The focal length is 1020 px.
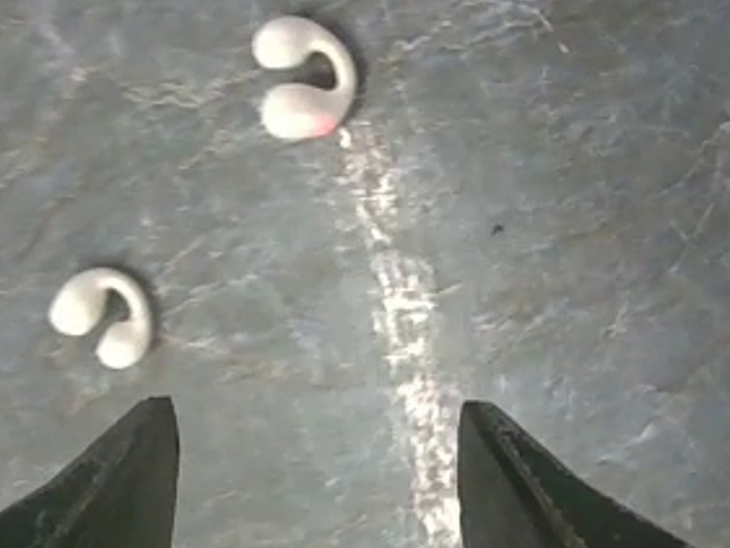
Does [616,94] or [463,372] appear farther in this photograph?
[463,372]

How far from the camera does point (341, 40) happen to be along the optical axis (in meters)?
0.24

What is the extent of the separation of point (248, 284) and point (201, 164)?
3.3 centimetres

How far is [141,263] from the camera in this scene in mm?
269

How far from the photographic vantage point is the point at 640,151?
220 mm

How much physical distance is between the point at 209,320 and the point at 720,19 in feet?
0.47

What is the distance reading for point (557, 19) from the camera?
21.9 centimetres

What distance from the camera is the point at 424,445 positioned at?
254mm

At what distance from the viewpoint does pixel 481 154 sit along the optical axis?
231 mm

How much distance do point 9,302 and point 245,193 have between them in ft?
0.28

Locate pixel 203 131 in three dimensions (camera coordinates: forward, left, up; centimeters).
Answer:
(25.3, 4.0, 3.6)

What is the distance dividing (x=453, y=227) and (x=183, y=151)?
7.2 centimetres

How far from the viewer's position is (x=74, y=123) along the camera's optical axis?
0.27m

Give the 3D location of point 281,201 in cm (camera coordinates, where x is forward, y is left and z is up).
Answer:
(25.1, 2.1, 1.8)

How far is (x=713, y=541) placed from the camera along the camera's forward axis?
0.771 feet

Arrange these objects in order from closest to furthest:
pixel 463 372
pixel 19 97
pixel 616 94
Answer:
pixel 616 94 < pixel 463 372 < pixel 19 97

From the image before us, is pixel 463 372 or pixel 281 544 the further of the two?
pixel 281 544

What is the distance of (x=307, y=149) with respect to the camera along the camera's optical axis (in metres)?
0.24

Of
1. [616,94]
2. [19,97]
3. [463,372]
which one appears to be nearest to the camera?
[616,94]

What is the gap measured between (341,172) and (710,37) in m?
0.09

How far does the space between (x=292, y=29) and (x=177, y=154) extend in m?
0.05

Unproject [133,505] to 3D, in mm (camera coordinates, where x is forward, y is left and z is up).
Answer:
(114, 26, -26)
